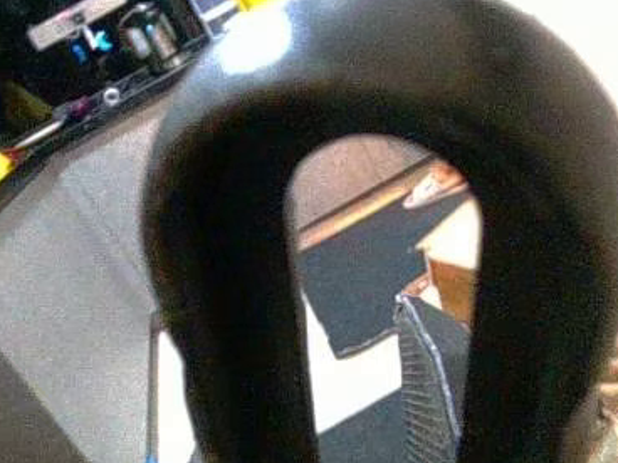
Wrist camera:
Prompt: What is the depth value of the surface at 471,27?
Response: 4.9 centimetres.

Prompt: From this vantage point, how far off is the surface at 187,88?
Response: 5.4 centimetres.

Prompt: What depth would a depth sensor at the camera report for the surface at 615,145?
Response: 4.9 centimetres.

Prompt: What distance is the surface at 348,51 from the camera at?
Response: 5.2 centimetres.

Prompt: Distance of the surface at 494,124 from the lens?
Response: 4.8 centimetres.

Prompt: What distance is there between the surface at 321,42 and the surface at 187,88?
Response: 1.1 centimetres.

Prompt: Please compute the straight-line distance between the surface at 615,145 and the surface at 442,7.
Response: 1.7 centimetres.

Prompt: Is the surface at 442,7 at less than 7.8 centimetres from the camera? Answer yes or no.
Response: Yes.

